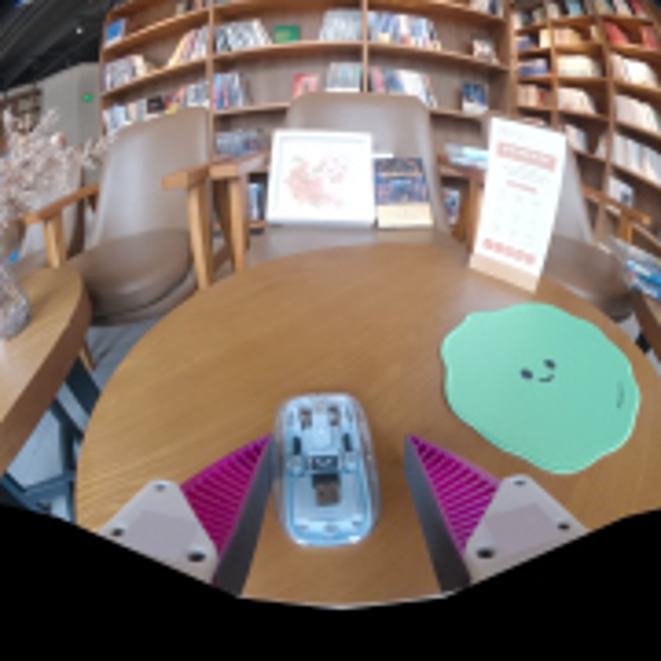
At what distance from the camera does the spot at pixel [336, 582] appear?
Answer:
Roughly 135 mm
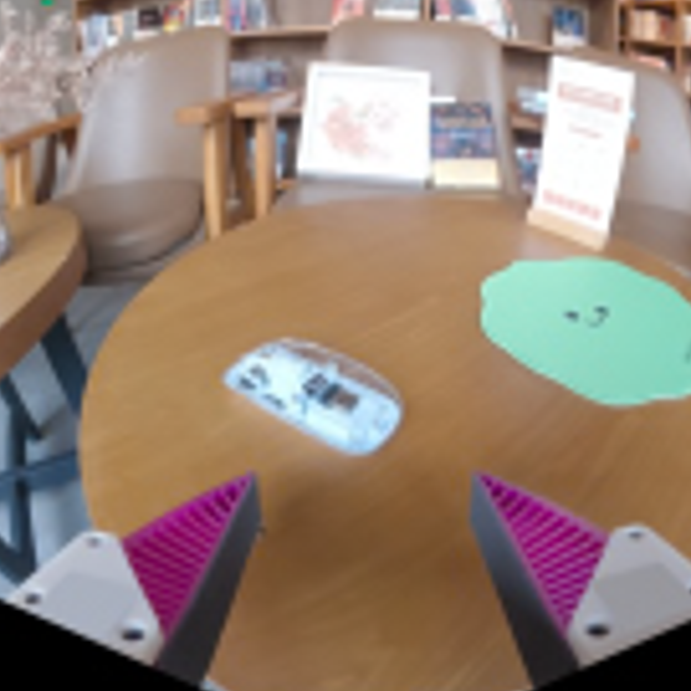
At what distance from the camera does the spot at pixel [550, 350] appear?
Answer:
Roughly 317 mm
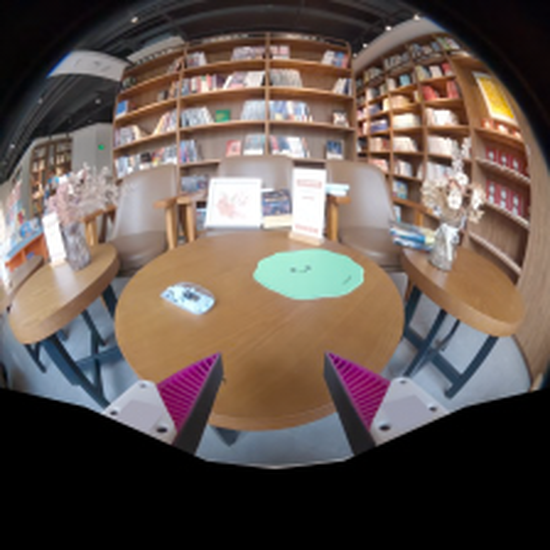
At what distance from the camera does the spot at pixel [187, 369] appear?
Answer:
Roughly 120 mm
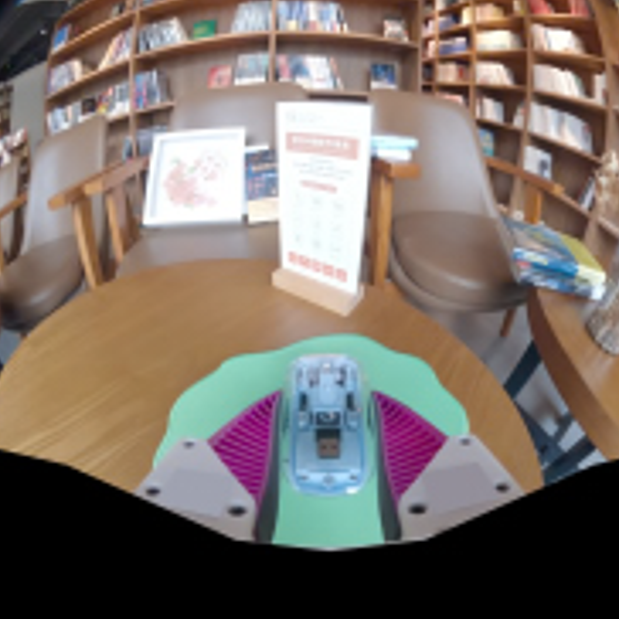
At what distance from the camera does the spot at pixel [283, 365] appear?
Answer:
Roughly 275 mm
